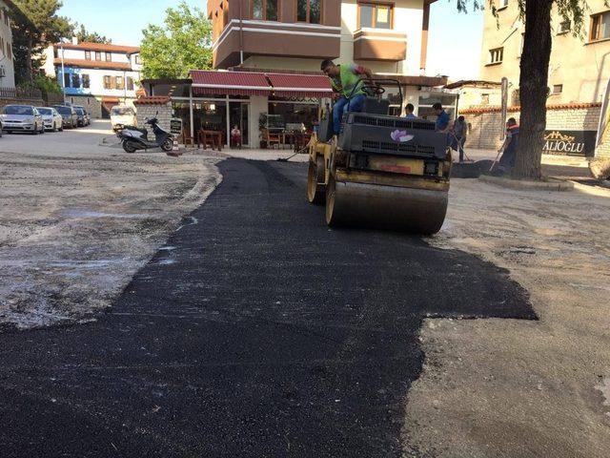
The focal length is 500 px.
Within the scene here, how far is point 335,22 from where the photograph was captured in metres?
24.0

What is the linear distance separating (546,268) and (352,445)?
420 centimetres

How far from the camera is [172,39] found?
135 ft

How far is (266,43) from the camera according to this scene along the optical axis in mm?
23156

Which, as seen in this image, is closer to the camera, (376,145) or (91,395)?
(91,395)

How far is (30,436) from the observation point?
250 cm

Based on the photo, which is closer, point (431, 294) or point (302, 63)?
point (431, 294)

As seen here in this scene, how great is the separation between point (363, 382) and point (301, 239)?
11.2 ft

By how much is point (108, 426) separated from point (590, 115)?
24.0 meters

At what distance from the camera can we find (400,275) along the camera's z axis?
204 inches

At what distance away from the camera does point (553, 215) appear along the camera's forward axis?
30.9ft

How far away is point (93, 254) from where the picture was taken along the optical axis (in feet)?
18.2

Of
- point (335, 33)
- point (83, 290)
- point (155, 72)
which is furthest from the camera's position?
point (155, 72)

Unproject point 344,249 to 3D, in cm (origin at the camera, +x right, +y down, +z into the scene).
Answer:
(47, 24, 600)

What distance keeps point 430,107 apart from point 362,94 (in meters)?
21.3

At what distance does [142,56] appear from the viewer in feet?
139

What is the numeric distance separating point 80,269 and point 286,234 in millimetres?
2601

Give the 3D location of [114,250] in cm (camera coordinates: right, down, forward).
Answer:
(-216, 24, 571)

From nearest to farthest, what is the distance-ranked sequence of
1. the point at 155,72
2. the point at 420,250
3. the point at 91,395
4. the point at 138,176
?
the point at 91,395, the point at 420,250, the point at 138,176, the point at 155,72

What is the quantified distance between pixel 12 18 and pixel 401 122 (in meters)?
57.3

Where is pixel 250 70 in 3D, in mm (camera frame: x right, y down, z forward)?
(-2509, -7265, 23016)

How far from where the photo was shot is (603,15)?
2619 centimetres

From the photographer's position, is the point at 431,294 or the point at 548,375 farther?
the point at 431,294
